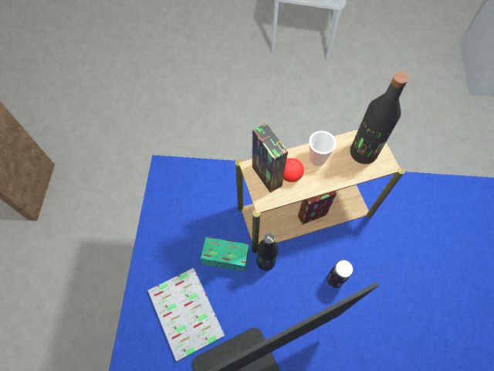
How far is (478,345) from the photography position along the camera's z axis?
120.1 centimetres

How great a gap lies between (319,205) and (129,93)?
1.90m

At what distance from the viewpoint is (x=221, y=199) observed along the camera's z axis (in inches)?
55.22

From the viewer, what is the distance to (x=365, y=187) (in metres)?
1.42

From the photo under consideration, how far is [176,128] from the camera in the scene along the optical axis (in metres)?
2.60

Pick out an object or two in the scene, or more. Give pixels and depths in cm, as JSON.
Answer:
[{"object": "book", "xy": [185, 314], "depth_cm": 122.7}, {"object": "cup", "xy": [321, 145], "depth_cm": 109.4}]

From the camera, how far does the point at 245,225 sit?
4.470 feet

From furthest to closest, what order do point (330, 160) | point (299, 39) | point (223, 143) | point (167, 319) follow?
1. point (299, 39)
2. point (223, 143)
3. point (167, 319)
4. point (330, 160)

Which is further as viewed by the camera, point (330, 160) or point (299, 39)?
point (299, 39)

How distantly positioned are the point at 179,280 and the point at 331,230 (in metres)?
0.51

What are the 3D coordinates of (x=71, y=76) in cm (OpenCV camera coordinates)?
(-118.5, -73.7, 278.9)

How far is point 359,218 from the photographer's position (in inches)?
54.05

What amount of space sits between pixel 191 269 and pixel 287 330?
1.966ft

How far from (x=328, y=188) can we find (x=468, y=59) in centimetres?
227.6

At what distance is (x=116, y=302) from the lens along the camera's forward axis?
2.14 meters

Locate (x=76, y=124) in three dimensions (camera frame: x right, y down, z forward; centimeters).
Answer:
(-108.4, -38.9, 262.0)

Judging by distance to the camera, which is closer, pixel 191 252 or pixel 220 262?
pixel 220 262

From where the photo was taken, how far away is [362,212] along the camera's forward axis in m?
1.37
